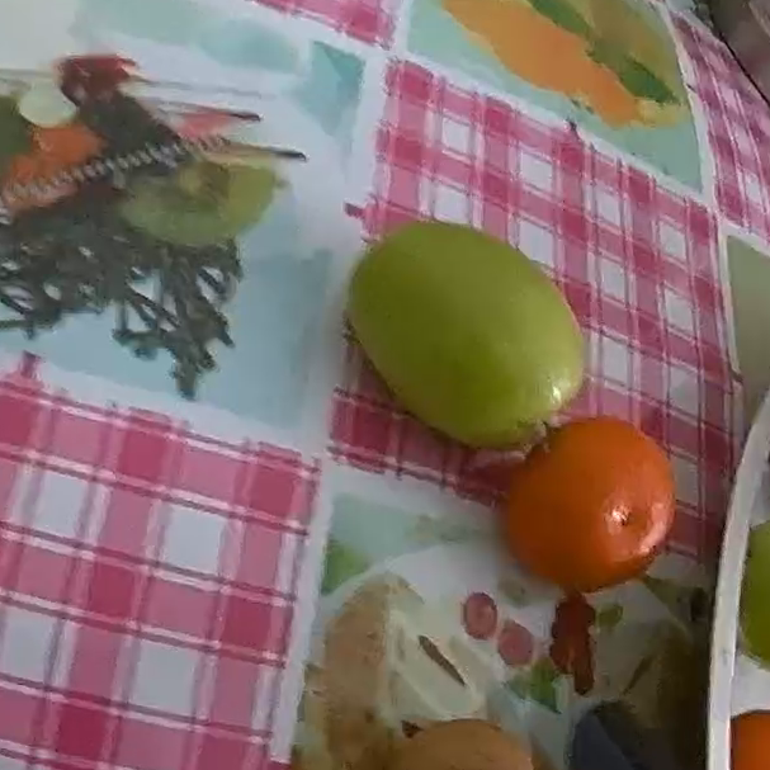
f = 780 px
Query: If the items were listed from top to bottom as they appear in the image, would the orange located at (593,492) come before the green fruit located at (473,339)?
Result: no
Query: Which way must the camera pan, left or right, for the orange located at (593,492) to arrive at the middle of the frame?
Result: right
Query: Is pulling the orange located at (593,492) to the right in the photo a way to move it away from the green fruit located at (473,339)?
Result: yes
